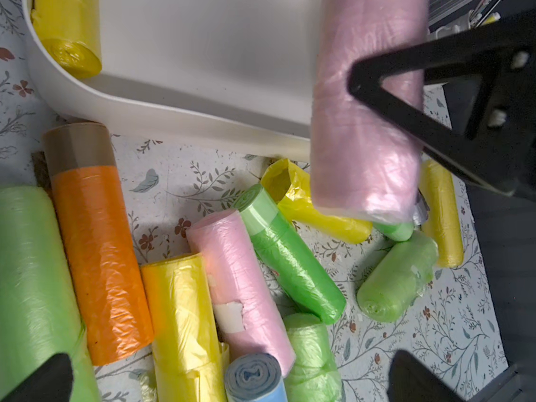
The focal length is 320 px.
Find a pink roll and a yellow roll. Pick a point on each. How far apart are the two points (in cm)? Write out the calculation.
Pink roll: pixel (366, 158), depth ~ 15.6 cm
Yellow roll: pixel (188, 355), depth ~ 21.8 cm
Offset in the image plane ~ 15.3 cm
Depth offset = 21.8 - 15.6 = 6.2 cm
Straight-line distance = sqrt(offset in the image plane**2 + depth offset**2) = sqrt(15.3**2 + 6.2**2) = 16.5 cm
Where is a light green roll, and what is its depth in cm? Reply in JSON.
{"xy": [29, 325], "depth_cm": 17.1}
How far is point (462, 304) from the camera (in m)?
0.55
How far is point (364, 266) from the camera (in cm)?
41.9
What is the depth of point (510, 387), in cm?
58.8
